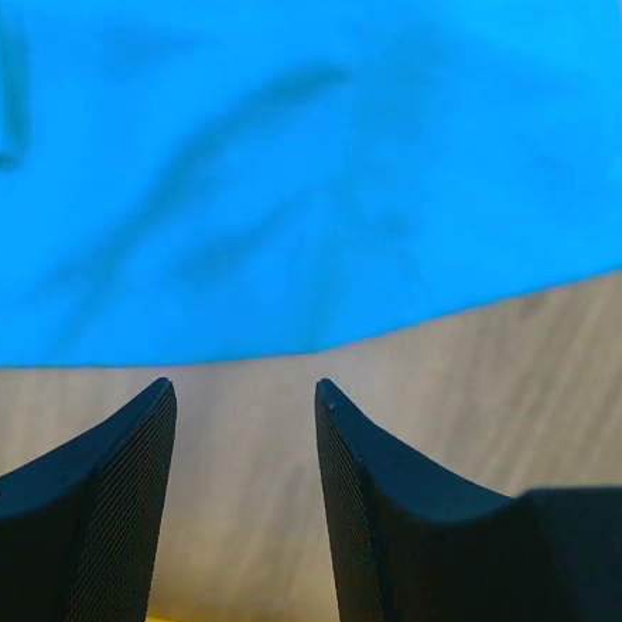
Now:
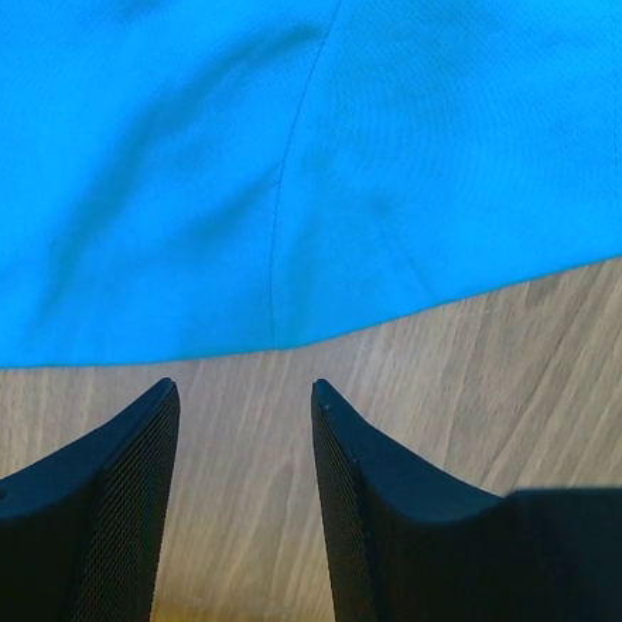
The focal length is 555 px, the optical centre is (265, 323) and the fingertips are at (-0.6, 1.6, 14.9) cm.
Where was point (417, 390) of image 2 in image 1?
[420, 394]
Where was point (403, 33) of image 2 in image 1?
[420, 79]
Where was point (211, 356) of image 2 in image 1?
[234, 360]
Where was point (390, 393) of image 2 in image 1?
[396, 397]
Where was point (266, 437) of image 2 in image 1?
[279, 437]
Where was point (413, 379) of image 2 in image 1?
[416, 384]
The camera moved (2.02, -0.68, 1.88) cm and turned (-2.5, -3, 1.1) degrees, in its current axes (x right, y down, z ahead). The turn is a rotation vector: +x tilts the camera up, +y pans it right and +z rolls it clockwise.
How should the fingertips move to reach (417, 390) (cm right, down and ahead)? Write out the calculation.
In image 1: (420, 394)
Lens distortion: small
Without the rotation = (420, 394) rotated by (2.5, 3, -1.1) degrees = (452, 367)
Disparity in x = 452 - 417 = 35 px
Pixels from centre = 452 - 265 = 187 px
Depth = (focal length * move right - pixels from centre * move ahead) / disparity = (555 * 2.02 - 187 * 1.88) / 35 = (1121.1 - 351.56) / 35 = 769.54 / 35 = 22.0 cm
Right of the camera = (x - centre x) * depth / focal length = (417 - 265) * 22.0 / 555 = 6.0 cm
Down from the camera = (y - centre y) * depth / focal length = (390 - 323) * 22.0 / 555 = 2.7 cm
From the fingertips = (right, down, depth) - fingertips = (6.0, 2.7, 22.0) - (-0.6, 1.6, 14.9) = (6.6, 1.1, 7.1) cm
Would the fingertips close on that exact spot? no
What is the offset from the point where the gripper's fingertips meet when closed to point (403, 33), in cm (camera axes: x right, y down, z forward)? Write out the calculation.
In image 1: (420, 79)
Lens distortion: small
Without the rotation = (420, 79) rotated by (2.5, 3, -1.1) degrees = (450, 42)
Disparity in x = 450 - 403 = 47 px
Pixels from centre = 450 - 265 = 185 px
Depth = (focal length * move right - pixels from centre * move ahead) / disparity = (555 * 2.02 - 185 * 1.88) / 47 = (1121.1 - 347.8) / 47 = 773.3 / 47 = 16.5 cm
Right of the camera = (x - centre x) * depth / focal length = (403 - 265) * 16.5 / 555 = 4.1 cm
Down from the camera = (y - centre y) * depth / focal length = (33 - 323) * 16.5 / 555 = -8.6 cm
From the fingertips = (right, down, depth) - fingertips = (4.1, -8.6, 16.5) - (-0.6, 1.6, 14.9) = (4.7, -10.2, 1.6) cm
Would the fingertips close on that exact spot? no
